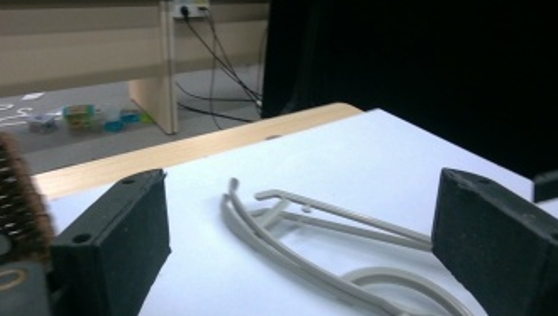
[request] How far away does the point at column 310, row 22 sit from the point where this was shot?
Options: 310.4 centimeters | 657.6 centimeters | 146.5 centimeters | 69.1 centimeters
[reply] 146.5 centimeters
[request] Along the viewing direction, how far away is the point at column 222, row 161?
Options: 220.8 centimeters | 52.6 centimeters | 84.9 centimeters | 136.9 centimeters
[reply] 52.6 centimeters
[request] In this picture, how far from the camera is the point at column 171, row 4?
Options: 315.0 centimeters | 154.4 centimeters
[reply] 154.4 centimeters
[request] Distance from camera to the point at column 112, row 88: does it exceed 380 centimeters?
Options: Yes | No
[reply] No
